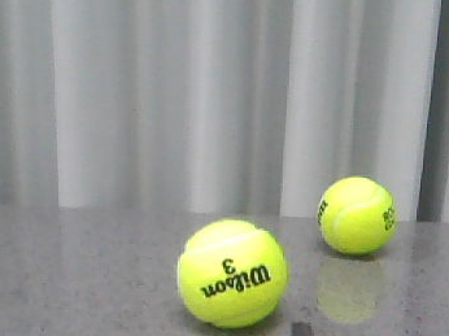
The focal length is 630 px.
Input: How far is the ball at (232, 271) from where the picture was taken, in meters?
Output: It's roughly 0.37 m from the lens.
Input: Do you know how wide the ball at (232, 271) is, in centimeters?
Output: About 7 cm across.
